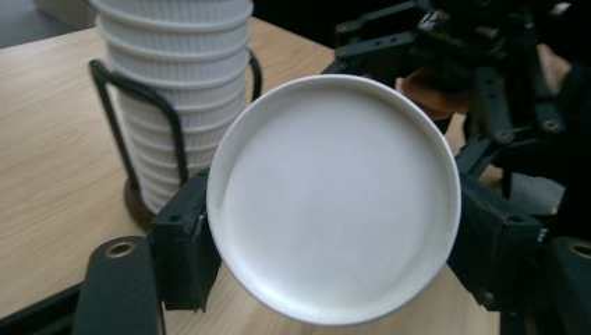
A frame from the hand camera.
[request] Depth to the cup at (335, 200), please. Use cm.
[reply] 7.3 centimetres
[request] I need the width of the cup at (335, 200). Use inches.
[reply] 2.3 inches
